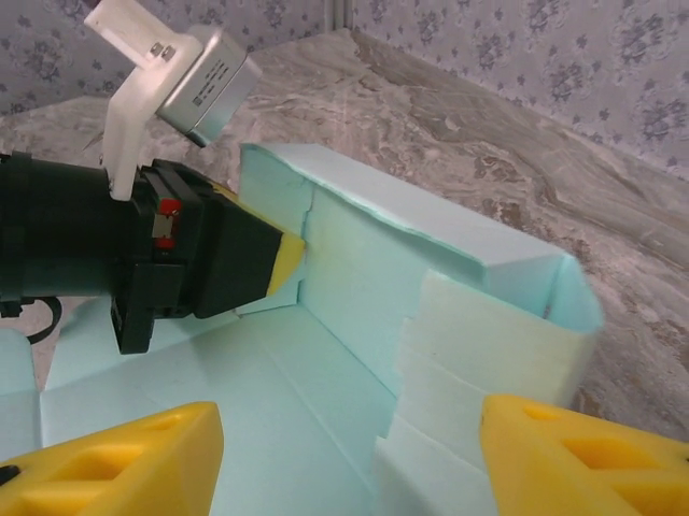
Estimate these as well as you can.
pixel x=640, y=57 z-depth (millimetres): 438
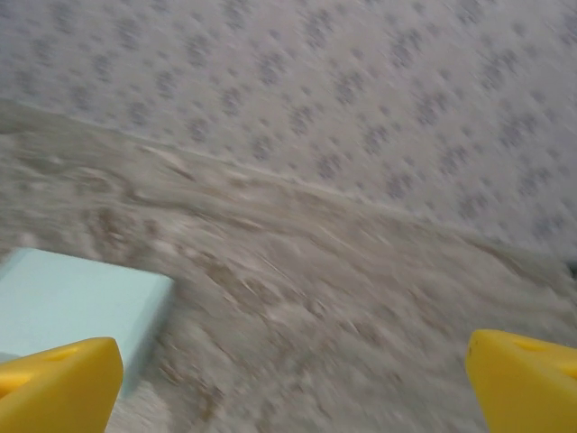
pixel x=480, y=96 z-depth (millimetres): 455
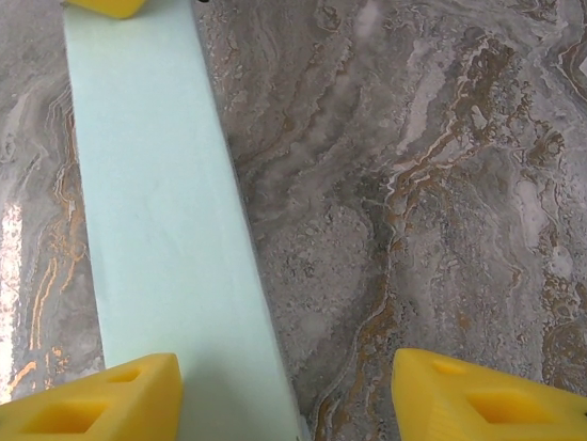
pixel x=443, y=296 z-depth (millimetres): 213
